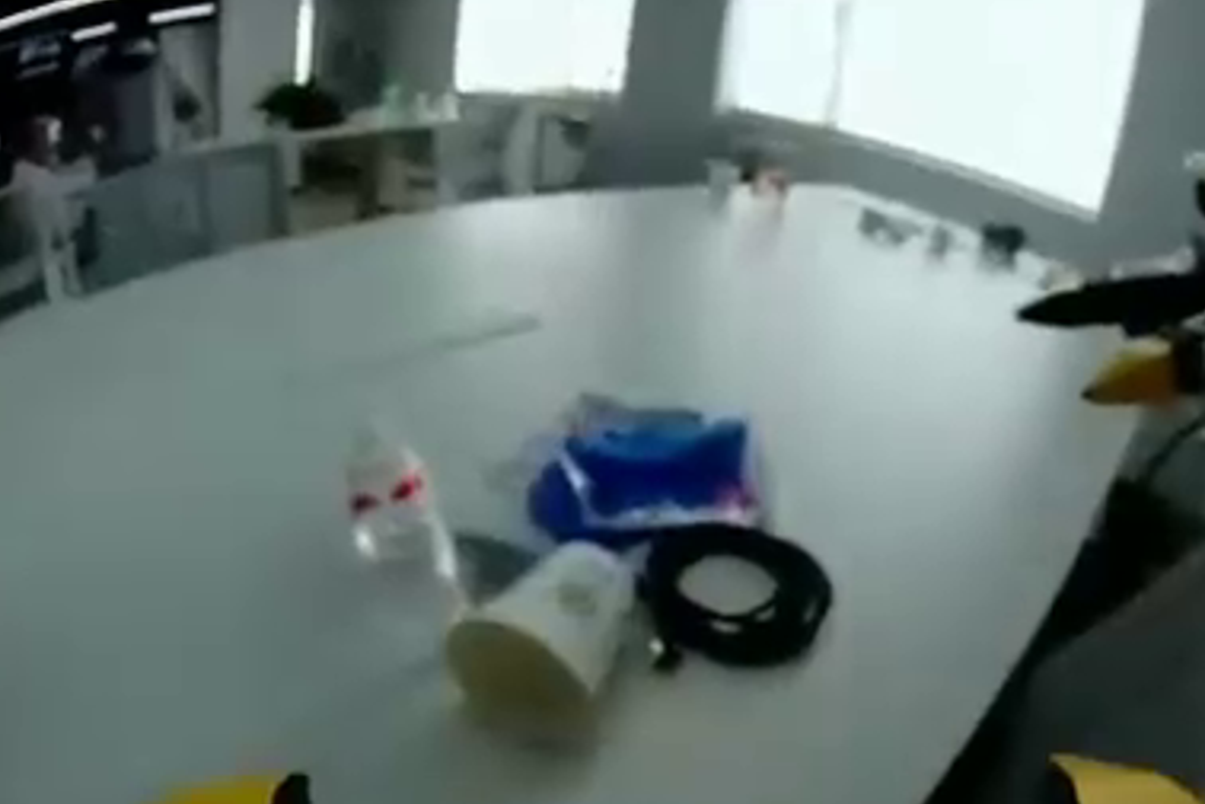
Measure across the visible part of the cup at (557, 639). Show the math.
Physical size ≈ 6.6 cm
Edges: (476, 603), (613, 665)
Size in pixels = √((613 − 476)² + (665 − 603)²) = 150 px
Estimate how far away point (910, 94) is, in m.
2.136
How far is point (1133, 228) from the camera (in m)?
1.718
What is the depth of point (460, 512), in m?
0.438
